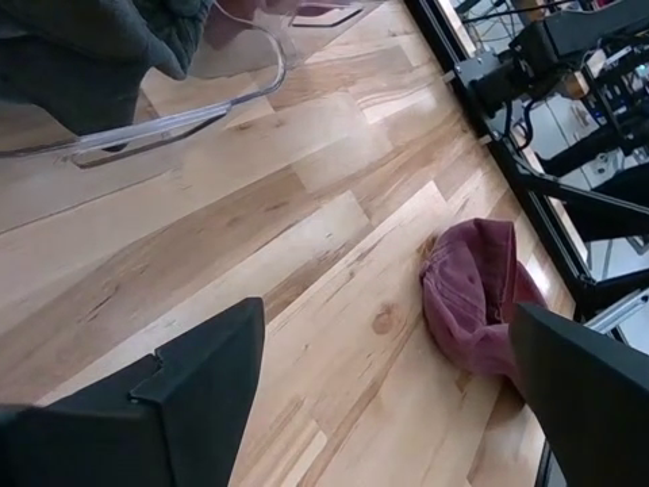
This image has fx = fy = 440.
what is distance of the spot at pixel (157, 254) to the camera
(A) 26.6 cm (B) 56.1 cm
A
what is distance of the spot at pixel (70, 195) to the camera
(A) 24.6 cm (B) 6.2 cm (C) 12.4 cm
A
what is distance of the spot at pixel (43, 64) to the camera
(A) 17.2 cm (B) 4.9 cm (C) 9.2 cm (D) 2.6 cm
A
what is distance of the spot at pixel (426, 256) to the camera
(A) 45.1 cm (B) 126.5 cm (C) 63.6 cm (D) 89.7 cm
A
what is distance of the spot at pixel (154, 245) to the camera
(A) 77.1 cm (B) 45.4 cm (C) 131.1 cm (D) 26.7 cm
D
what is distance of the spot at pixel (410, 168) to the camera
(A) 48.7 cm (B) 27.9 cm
A
